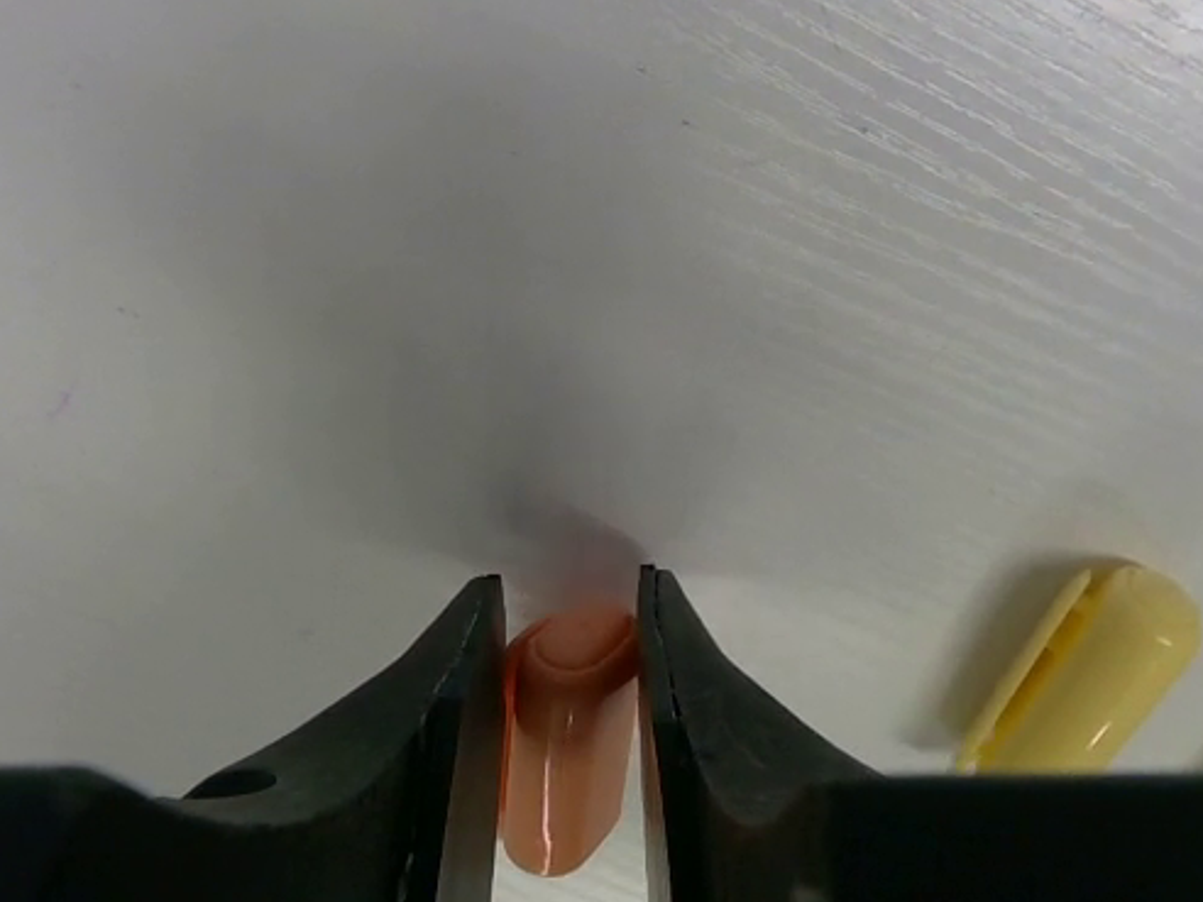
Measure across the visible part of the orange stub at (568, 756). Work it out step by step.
Actual span ≈ 4.3 cm
Edges: (564, 874), (574, 606)
Span in pixels = √((574 - 564)² + (874 - 606)²) = 268 px
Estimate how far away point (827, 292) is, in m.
0.135
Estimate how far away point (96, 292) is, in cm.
14.3
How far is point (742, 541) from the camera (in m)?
0.152
